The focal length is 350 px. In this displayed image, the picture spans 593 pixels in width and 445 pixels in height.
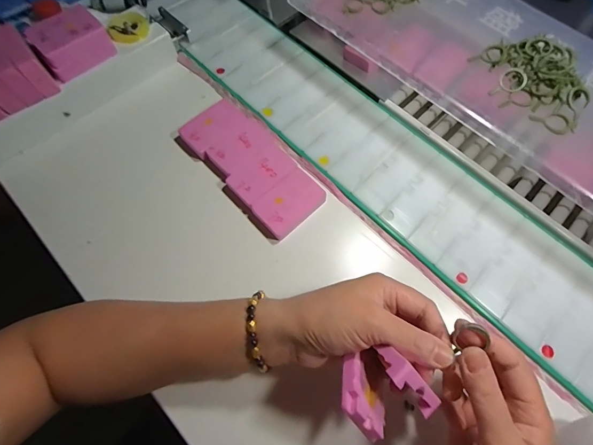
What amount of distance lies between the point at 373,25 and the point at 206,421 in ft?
1.329

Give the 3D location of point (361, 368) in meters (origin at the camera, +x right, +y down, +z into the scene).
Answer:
(0.047, 0.101, 0.252)

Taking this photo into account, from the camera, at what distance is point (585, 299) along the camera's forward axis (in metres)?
0.329

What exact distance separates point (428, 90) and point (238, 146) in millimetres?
210

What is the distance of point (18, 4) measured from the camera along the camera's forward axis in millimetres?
482

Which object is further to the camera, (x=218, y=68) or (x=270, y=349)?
(x=218, y=68)

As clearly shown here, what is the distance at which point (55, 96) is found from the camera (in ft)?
1.307

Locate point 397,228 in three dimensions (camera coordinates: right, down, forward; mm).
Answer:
(108, 5, 368)

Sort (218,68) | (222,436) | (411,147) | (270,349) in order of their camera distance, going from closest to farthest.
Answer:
(270,349)
(222,436)
(411,147)
(218,68)

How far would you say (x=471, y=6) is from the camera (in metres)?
0.353

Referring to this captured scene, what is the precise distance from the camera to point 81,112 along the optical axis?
0.431m

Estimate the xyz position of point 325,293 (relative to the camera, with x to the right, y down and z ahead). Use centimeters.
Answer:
(2.3, 5.3, 26.9)

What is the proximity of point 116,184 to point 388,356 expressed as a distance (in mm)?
458

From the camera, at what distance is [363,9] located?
0.357 meters

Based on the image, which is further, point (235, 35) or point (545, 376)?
point (235, 35)

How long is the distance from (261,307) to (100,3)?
46.4 cm

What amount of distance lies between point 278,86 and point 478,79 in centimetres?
23.3

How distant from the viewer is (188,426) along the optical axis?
0.315 m

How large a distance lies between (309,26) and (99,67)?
27.8 cm

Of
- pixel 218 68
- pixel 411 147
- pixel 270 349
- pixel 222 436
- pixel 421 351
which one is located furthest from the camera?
pixel 218 68

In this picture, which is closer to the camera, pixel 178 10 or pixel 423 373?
pixel 423 373

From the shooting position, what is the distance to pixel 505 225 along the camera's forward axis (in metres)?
0.360

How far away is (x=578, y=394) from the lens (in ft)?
0.959
